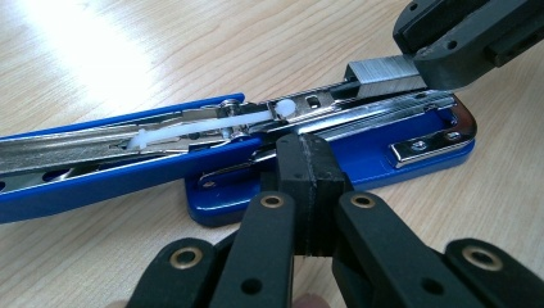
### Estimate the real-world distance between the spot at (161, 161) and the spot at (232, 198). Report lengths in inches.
1.2 inches

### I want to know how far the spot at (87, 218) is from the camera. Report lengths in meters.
0.111 meters

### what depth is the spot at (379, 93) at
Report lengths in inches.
4.2 inches

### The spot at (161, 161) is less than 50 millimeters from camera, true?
No

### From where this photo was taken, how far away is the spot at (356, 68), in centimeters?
10.5 centimeters

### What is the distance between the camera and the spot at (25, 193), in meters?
0.082 meters

